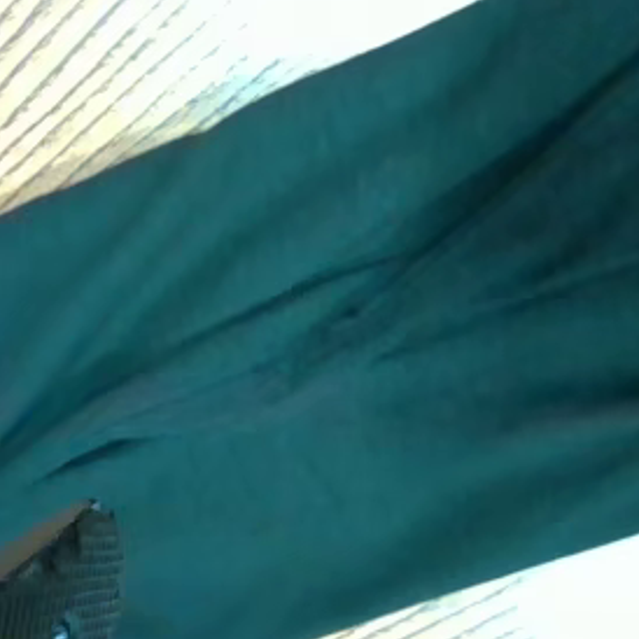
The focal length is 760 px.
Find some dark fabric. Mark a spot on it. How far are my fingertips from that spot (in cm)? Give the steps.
Where the fingertips would meet: pixel (397, 545), depth ≈ 9.5 cm
Dark fabric: pixel (558, 283), depth ≈ 26.5 cm
Forward = object depth − fingertip depth = 26.5 − 9.5 = 17.0 cm
Right of the fingertips ≈ 5.6 cm
Down from the fingertips ≈ -2.9 cm
Distance = √(forward² + right² + down²) = √(17.0² + 5.6² + (-2.9)²) = 18.1 cm
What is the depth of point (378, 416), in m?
0.29
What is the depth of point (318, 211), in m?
0.27
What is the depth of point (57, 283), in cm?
30.1
